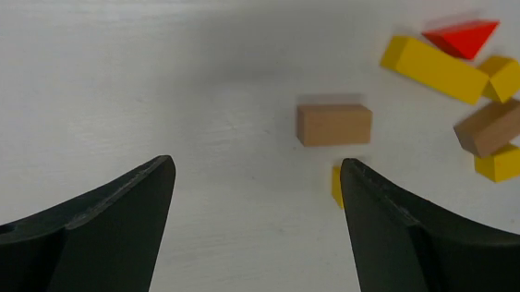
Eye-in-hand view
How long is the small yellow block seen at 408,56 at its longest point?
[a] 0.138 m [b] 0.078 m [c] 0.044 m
[b] 0.078 m
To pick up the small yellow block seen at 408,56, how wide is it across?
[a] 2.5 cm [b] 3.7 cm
[a] 2.5 cm
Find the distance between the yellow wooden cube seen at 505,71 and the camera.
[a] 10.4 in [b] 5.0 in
[a] 10.4 in
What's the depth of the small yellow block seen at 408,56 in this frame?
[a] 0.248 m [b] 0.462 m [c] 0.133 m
[a] 0.248 m
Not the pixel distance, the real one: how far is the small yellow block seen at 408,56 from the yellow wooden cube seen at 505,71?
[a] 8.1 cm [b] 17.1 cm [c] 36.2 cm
[a] 8.1 cm
